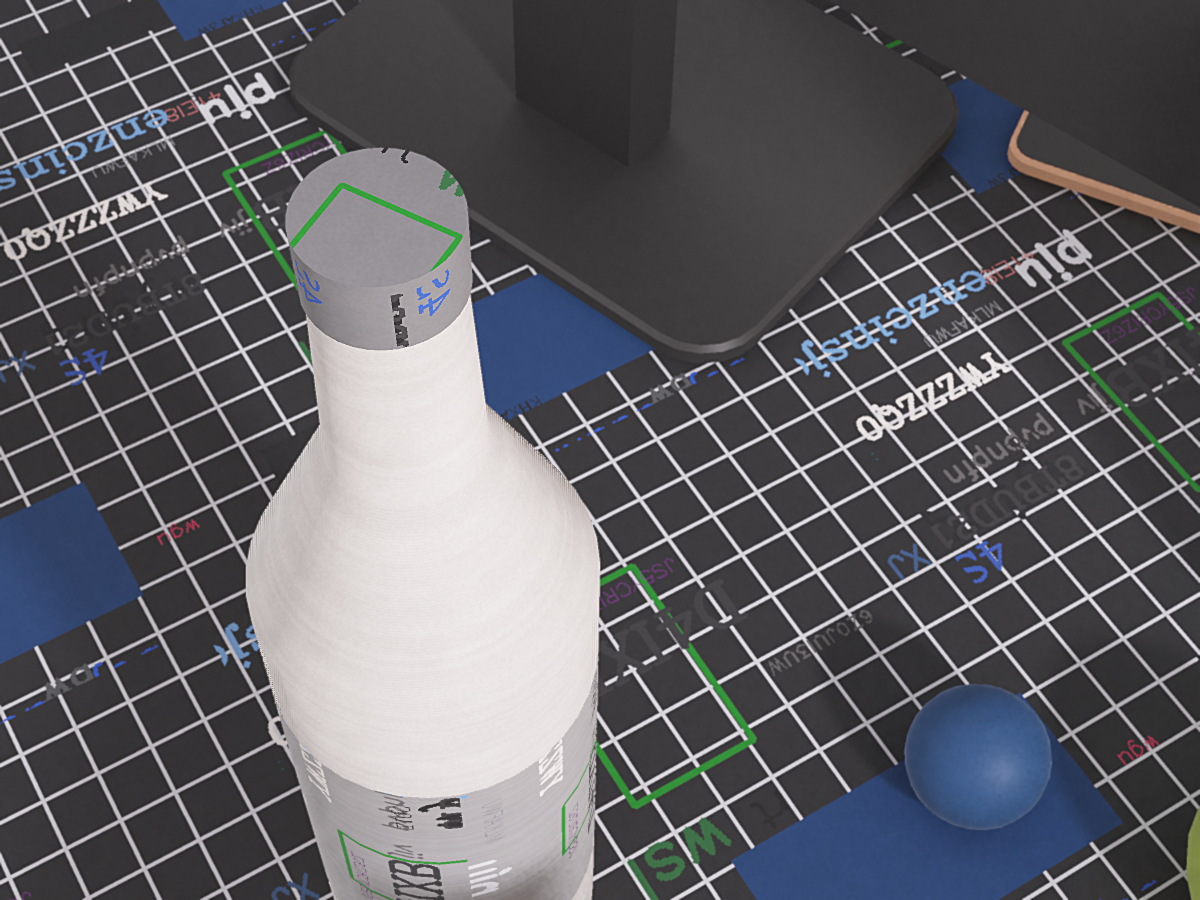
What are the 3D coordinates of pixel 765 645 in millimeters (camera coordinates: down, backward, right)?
(63, -608, 53)

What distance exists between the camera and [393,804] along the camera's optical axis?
1.388ft

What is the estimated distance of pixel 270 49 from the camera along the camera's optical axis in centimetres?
75.2

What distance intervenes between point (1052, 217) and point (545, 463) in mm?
367

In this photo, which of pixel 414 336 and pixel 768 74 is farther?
pixel 768 74

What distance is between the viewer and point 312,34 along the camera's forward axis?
75.7 cm

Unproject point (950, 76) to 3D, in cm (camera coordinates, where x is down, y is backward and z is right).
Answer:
(-14.7, -74.8, 13.8)

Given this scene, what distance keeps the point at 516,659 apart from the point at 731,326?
29.9 centimetres

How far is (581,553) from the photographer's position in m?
0.40

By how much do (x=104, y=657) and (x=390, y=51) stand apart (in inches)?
10.60

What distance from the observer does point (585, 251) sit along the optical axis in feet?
2.24

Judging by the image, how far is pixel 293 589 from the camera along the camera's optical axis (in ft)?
1.26

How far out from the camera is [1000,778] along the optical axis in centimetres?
54.3

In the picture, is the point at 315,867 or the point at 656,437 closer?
the point at 315,867

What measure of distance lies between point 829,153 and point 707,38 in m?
0.07

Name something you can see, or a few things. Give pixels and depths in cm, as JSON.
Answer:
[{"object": "ball", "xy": [978, 756], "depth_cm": 54.4}]

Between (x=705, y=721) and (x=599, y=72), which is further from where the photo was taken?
(x=599, y=72)

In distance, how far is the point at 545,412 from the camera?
25.88 inches
